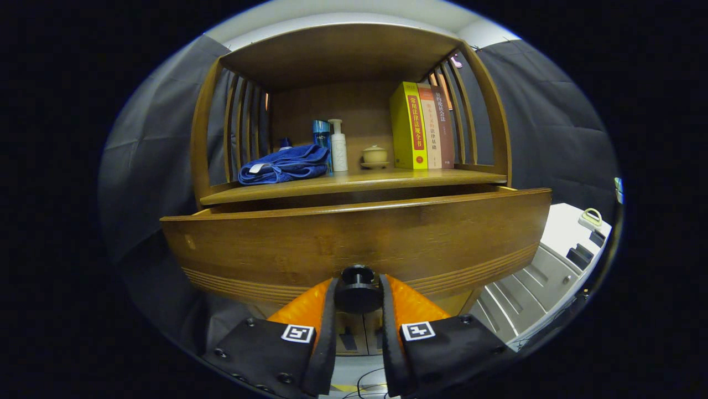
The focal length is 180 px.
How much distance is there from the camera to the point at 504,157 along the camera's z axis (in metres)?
0.257

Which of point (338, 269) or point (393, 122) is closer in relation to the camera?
point (338, 269)

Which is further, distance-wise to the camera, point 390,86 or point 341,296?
point 390,86

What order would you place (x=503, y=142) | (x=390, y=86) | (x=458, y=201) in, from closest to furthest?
(x=458, y=201) < (x=503, y=142) < (x=390, y=86)

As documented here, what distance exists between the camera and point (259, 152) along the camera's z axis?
52.0 cm

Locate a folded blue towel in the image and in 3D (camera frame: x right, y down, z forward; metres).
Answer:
(285, 164), at (-0.163, -0.106, 0.365)

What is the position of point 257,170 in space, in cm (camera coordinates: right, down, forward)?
(-22.9, -9.4, 35.5)

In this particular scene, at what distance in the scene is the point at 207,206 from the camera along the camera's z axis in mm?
252

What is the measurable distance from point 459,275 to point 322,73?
74.7 cm

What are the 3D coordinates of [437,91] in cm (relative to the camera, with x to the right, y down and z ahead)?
(24.1, -40.4, 40.6)

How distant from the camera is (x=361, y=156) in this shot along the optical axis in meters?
0.653

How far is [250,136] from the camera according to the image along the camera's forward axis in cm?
45.4

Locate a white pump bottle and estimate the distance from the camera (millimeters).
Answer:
[338,145], 597 millimeters

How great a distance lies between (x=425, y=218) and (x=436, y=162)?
380 millimetres

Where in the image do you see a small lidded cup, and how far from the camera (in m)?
(374,155), 0.572 m

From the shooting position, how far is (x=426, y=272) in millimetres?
179

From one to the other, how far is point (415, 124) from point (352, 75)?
36.1cm

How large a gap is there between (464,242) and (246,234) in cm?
23.6

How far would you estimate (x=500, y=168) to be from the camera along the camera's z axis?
275mm

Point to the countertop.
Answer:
(354, 183)

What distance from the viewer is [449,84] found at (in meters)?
0.372
